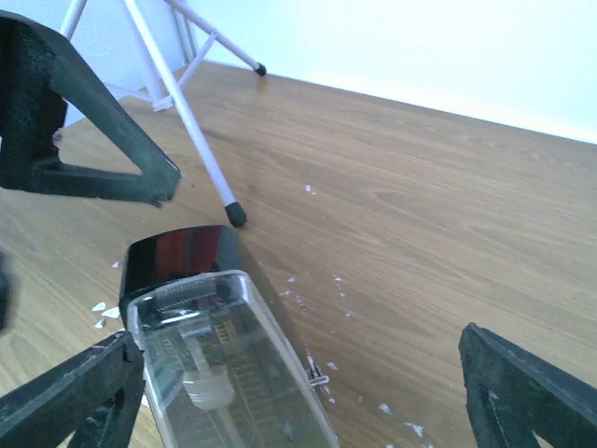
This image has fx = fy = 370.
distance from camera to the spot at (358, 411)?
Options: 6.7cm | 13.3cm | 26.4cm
26.4cm
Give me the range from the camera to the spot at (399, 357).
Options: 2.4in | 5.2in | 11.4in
11.4in
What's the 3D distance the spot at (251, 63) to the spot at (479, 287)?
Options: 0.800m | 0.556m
0.556m
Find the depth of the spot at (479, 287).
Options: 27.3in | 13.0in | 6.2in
13.0in
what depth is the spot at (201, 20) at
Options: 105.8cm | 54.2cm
54.2cm
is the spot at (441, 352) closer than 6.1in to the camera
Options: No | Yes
No
